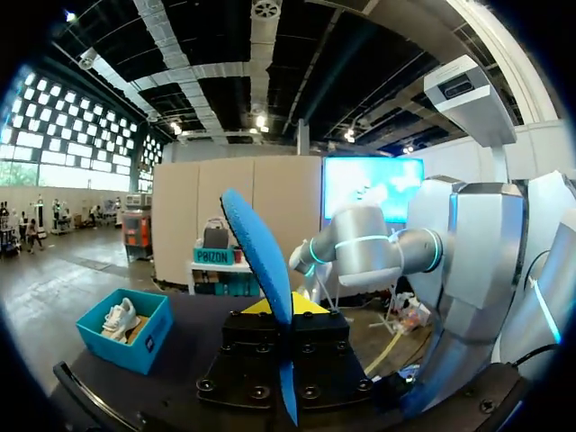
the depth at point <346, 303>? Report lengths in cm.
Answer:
around 233.8 centimetres
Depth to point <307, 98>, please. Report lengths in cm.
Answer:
around 481.6 centimetres
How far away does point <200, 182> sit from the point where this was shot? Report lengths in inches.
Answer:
around 89.9 inches
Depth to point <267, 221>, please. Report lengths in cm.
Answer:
around 225.3 centimetres
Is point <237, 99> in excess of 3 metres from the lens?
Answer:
yes
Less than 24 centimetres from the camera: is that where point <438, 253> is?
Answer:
no
